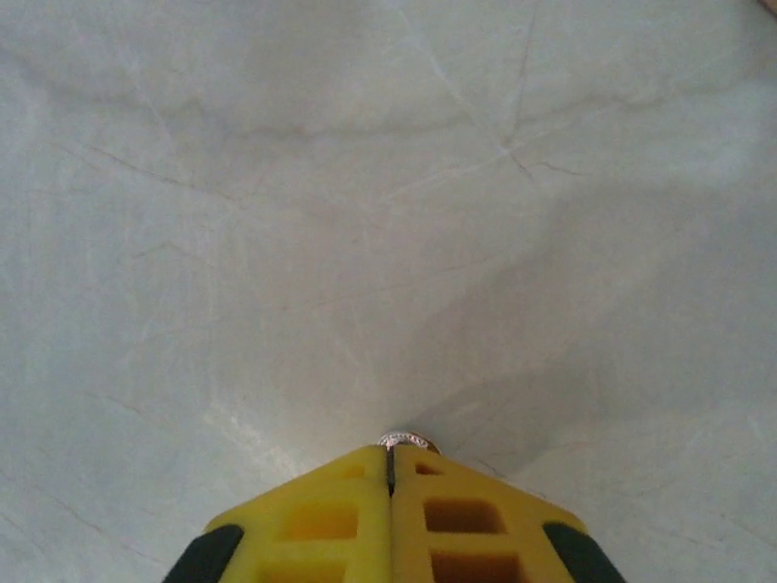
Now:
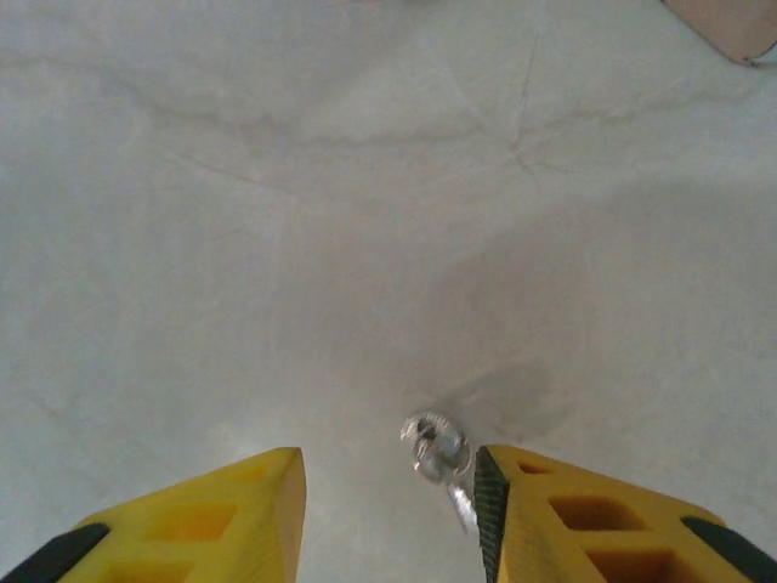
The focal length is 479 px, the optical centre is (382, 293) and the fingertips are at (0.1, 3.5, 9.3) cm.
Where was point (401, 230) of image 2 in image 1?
[368, 245]
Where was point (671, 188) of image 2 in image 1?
[708, 196]
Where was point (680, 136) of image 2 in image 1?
[721, 129]
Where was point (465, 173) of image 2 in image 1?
[447, 174]
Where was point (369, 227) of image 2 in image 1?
[328, 241]
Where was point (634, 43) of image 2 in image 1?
[663, 5]
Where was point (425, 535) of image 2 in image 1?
out of view
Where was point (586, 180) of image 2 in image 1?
[601, 184]
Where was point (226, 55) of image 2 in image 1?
[139, 17]
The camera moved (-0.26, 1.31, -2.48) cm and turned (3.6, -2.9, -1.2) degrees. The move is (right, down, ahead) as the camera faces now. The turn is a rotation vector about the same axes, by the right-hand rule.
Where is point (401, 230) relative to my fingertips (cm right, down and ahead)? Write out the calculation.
In image 1: (368, 245)
Lens distortion: small
Without the rotation = (368, 245) rotated by (-3.6, 2.9, 1.2) degrees = (393, 275)
Disparity in y = 275 − 230 = 45 px
Pixels from centre = 275 − 293 = -18 px
Depth = (focal length × move down − pixels from centre × move ahead) ÷ disparity = (479 × 1.31 − (-18) × (-2.48)) ÷ 45 = (627.49 − 44.64) ÷ 45 = 582.85 ÷ 45 = 13.0 cm
Right of the camera = (x − centre x) × depth ÷ focal length = (401 − 382) × 13.0 ÷ 479 = 0.5 cm
Down from the camera = (y − centre y) × depth ÷ focal length = (230 − 293) × 13.0 ÷ 479 = -1.7 cm
Offset = (right, down, depth) − fingertips = (0.5, -1.7, 13.0) − (0.1, 3.5, 9.3) = (0.4, -5.2, 3.7) cm
Is that point where the fingertips would close? no
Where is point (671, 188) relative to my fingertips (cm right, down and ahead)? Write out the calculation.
In image 1: (708, 196)
Lens distortion: small
Without the rotation = (708, 196) rotated by (-3.6, 2.9, 1.2) degrees = (743, 231)
Disparity in x = 743 − 671 = 72 px
Pixels from centre = 743 − 382 = 361 px
Depth = (focal length × move right − pixels from centre × move ahead) ÷ disparity = (479 × (-0.26) − 361 × (-2.48)) ÷ 72 = (-124.54 − (-895.28)) ÷ 72 = 770.74 ÷ 72 = 10.7 cm
Right of the camera = (x − centre x) × depth ÷ focal length = (671 − 382) × 10.7 ÷ 479 = 6.5 cm
Down from the camera = (y − centre y) × depth ÷ focal length = (188 − 293) × 10.7 ÷ 479 = -2.3 cm
Offset = (right, down, depth) − fingertips = (6.5, -2.3, 10.7) − (0.1, 3.5, 9.3) = (6.4, -5.8, 1.4) cm
Is that point where the fingertips would close? no
